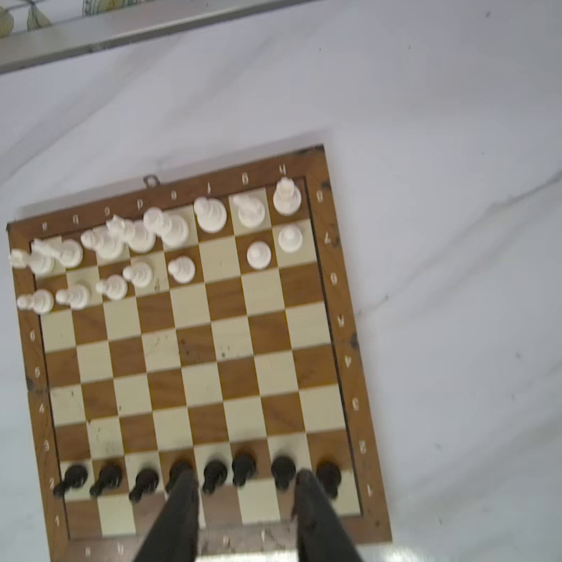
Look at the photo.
| jaw tip to the white plastic pawn at (73, 296) distance | 19 cm. |
| the board at (204, 368) left or right of hand | Left. |
| range to the board at (204, 368) | 24 cm. |
